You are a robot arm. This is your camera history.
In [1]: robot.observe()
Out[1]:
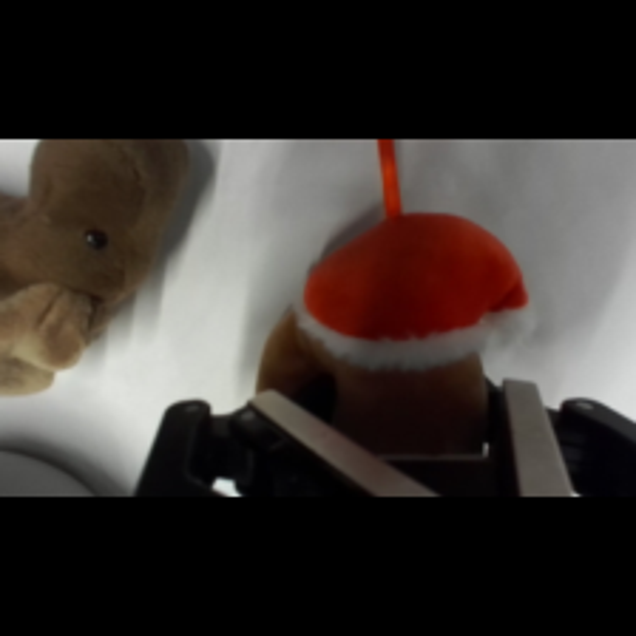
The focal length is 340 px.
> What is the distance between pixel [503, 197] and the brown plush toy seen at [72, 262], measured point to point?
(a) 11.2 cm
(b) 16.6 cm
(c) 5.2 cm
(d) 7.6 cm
(b) 16.6 cm
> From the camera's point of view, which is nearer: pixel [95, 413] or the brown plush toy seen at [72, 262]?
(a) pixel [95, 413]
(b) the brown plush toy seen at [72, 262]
(b) the brown plush toy seen at [72, 262]
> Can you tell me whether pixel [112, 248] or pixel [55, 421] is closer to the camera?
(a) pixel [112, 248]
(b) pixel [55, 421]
(a) pixel [112, 248]
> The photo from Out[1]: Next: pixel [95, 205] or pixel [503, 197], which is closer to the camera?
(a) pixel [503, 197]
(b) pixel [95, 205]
(b) pixel [95, 205]
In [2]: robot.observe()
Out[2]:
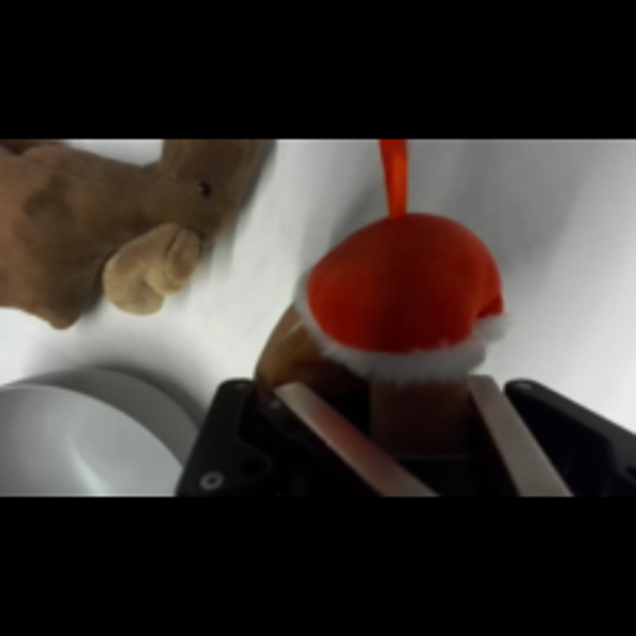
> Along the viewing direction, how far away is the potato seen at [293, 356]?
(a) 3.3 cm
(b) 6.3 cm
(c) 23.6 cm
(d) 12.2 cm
(d) 12.2 cm
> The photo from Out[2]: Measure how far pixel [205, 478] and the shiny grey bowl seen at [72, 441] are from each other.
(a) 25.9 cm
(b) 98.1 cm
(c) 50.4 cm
(a) 25.9 cm
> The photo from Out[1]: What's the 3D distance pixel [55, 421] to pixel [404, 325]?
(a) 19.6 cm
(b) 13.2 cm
(a) 19.6 cm
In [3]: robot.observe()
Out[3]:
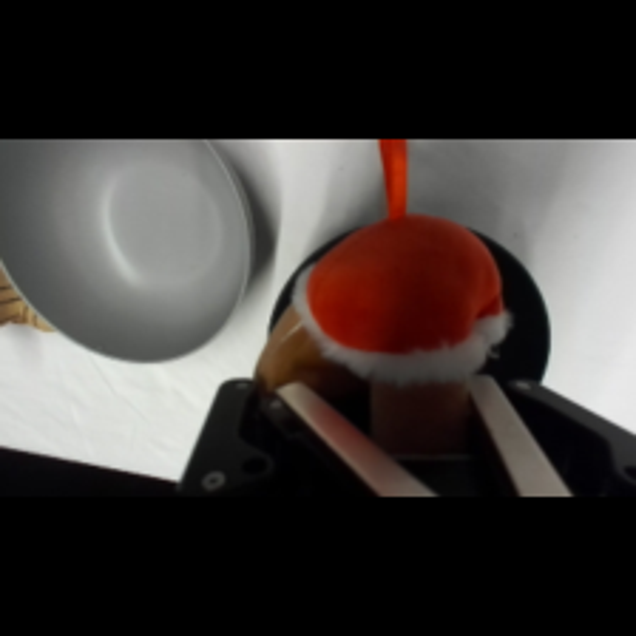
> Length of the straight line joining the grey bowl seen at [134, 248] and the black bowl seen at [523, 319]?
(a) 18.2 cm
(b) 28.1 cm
(b) 28.1 cm
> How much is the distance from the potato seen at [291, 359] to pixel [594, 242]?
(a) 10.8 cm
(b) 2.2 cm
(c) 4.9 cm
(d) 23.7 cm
(d) 23.7 cm
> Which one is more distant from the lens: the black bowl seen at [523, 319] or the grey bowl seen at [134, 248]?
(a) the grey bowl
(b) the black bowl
(a) the grey bowl
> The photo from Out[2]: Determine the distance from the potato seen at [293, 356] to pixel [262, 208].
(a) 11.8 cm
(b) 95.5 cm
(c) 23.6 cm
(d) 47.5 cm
(a) 11.8 cm
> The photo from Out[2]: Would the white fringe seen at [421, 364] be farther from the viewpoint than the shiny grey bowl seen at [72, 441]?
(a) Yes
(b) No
(b) No
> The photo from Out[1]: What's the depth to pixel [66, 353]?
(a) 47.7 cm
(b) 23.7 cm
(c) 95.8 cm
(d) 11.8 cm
(d) 11.8 cm
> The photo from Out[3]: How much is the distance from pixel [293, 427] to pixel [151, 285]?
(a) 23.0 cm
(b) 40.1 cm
(a) 23.0 cm
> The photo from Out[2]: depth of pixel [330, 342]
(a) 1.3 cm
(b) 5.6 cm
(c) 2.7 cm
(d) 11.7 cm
(d) 11.7 cm
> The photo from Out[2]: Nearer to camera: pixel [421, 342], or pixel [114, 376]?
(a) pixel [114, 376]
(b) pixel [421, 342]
(b) pixel [421, 342]
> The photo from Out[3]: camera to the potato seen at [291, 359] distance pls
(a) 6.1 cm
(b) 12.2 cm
(b) 12.2 cm
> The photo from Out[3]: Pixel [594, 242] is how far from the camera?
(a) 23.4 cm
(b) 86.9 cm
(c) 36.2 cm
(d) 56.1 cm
(a) 23.4 cm
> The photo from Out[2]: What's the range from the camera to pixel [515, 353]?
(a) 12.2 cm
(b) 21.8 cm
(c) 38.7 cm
(b) 21.8 cm
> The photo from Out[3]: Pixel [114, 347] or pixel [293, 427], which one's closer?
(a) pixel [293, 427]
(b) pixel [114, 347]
(a) pixel [293, 427]
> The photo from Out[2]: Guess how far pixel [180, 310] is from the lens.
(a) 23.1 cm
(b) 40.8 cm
(a) 23.1 cm
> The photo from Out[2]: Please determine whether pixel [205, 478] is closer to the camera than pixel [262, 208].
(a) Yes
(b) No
(a) Yes
